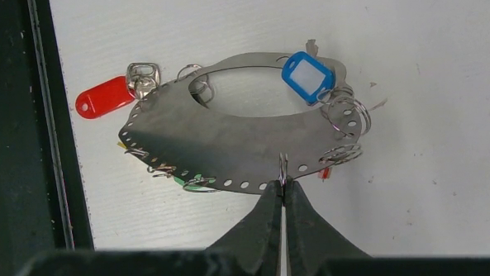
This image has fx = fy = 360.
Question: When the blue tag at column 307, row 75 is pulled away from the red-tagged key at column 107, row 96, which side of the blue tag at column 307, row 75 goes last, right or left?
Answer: left

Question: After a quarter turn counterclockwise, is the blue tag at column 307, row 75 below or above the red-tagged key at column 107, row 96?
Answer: above

